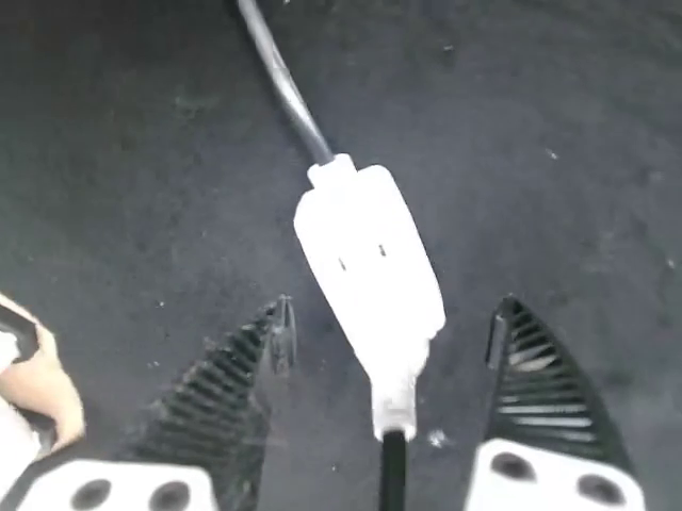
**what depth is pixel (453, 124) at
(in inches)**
5.2 inches

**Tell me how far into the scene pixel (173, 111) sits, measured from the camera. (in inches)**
5.4 inches

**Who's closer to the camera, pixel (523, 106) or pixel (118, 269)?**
pixel (523, 106)

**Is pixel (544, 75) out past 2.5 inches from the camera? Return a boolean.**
true

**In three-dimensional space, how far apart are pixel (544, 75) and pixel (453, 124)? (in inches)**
1.0 inches

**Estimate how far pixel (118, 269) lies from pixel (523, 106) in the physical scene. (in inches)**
5.3 inches

